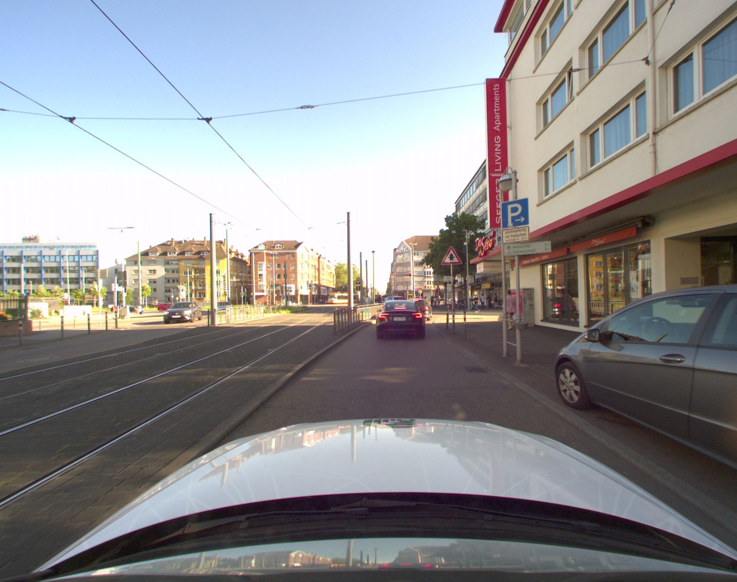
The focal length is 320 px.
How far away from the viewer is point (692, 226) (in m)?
6.51

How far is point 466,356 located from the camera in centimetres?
810

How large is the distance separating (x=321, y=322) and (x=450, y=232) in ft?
72.7

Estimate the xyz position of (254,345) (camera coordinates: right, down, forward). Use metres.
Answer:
(-3.64, 1.72, 10.47)

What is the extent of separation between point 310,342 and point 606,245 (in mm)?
9492

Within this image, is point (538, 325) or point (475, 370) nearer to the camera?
point (475, 370)

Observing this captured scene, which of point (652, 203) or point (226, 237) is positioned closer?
point (652, 203)

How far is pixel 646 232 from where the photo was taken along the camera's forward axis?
25.3 ft

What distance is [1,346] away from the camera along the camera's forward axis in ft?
40.9

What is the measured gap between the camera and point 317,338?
11.7 metres

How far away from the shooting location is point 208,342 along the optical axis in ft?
39.0

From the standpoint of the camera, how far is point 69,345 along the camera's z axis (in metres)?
12.9

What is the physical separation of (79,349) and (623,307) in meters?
15.1

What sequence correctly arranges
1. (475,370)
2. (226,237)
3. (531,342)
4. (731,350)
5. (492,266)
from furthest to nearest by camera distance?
(226,237)
(492,266)
(531,342)
(475,370)
(731,350)

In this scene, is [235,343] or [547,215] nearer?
[235,343]

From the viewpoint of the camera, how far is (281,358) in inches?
313

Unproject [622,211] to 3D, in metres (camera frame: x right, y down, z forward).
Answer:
(5.99, -1.85, 7.31)

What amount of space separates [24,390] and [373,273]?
17.9 m

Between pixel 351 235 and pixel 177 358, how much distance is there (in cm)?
1268

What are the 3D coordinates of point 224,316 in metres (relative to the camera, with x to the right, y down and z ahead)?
(-8.49, 1.53, 19.48)

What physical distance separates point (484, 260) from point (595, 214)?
376 inches

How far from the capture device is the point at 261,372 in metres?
6.41

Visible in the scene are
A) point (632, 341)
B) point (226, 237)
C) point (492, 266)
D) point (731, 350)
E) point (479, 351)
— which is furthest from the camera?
point (226, 237)
